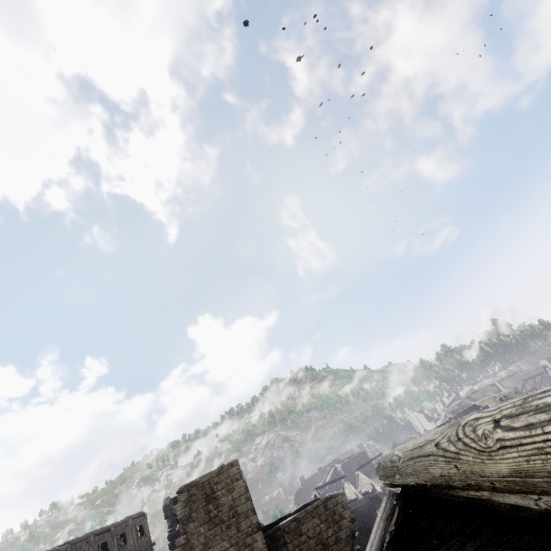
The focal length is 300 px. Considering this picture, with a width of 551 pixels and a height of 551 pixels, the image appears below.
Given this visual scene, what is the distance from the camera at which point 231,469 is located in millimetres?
20254

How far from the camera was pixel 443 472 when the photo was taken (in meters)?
2.38

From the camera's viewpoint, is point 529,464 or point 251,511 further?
point 251,511

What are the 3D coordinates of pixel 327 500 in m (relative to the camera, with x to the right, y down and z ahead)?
(3.56, 15.45, 20.64)

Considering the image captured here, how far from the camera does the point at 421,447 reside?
2.77m

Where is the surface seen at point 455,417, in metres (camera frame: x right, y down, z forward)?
(24.22, 19.26, 41.02)

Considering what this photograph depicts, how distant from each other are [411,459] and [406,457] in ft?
0.63

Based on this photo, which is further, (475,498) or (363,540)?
(363,540)

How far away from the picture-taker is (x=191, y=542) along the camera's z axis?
710 inches

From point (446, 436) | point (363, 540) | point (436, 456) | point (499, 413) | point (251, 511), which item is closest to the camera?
point (499, 413)

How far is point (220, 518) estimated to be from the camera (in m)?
18.8

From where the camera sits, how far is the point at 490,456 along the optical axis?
5.61ft

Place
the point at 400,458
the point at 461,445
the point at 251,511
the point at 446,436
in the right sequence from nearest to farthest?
the point at 461,445, the point at 446,436, the point at 400,458, the point at 251,511

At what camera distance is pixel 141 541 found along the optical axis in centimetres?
2925

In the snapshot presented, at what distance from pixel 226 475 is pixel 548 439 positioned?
23142 mm

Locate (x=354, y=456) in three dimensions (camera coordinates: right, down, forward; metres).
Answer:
(15.04, 34.79, 57.98)

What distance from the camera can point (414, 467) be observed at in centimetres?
296

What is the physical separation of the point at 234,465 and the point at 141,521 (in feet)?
62.7

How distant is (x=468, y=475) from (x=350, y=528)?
23752mm

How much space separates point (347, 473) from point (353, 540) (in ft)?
139

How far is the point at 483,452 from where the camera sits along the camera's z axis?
1769 mm

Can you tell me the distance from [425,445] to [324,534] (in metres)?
22.9
